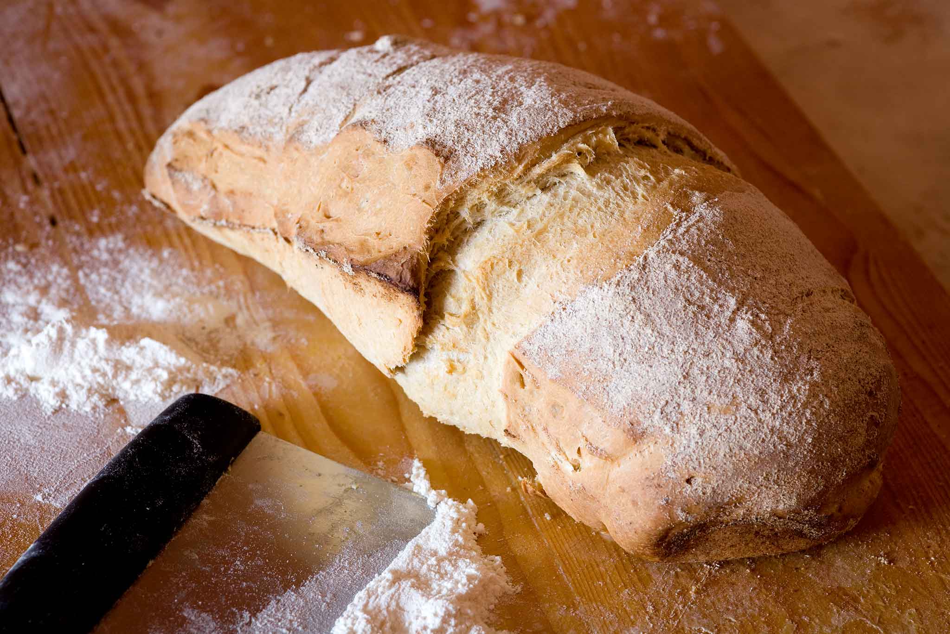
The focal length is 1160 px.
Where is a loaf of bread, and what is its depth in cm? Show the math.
Position in the image: (556, 287)
Endpoints: (214, 93), (875, 469)
Apparent size = √((875 - 214)² + (469 - 93)²) = 760 px
Real size ≈ 27.0 cm
Depth = focal length · real size / apparent size = 1160 · 27.0 / 760 = 41.2 cm
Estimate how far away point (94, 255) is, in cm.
53.3
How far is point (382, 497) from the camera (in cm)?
43.5
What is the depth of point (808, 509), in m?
0.384
